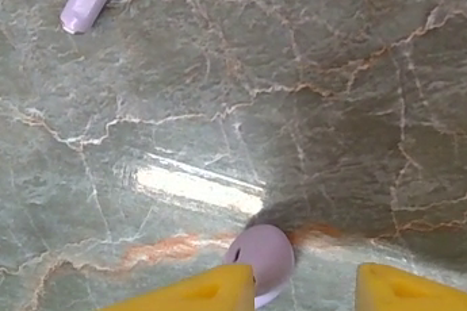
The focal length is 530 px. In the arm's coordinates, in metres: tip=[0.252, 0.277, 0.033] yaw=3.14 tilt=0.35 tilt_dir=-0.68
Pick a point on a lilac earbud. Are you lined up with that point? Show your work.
Lilac earbud: pixel (267, 256)
Spot straight below the gripper: (327, 239)
Offset right in the image: about -0.011 m
Offset up in the image: about 0.000 m
Image right, in the arm's axes = (cos(yaw), sin(yaw)) = (cos(3.14), sin(3.14)) = (-1.000, 0.002)
Image up, in the arm's axes = (-sin(yaw), cos(yaw)) = (-0.002, -1.000)
Move = offset right * image right + offset up * image up = -0.011 * (-1.000, 0.002) + 0.000 * (-0.002, -1.000) = (0.011, 0.000) m
Target = tip + move = (0.252, 0.277) + (0.011, 0.000) = (0.263, 0.277) m
Length of the move = sqrt(0.011^2 + 0.000^2) = 0.011 m
Lined up (within 0.02 m)? 0.011 < 0.02, so yes
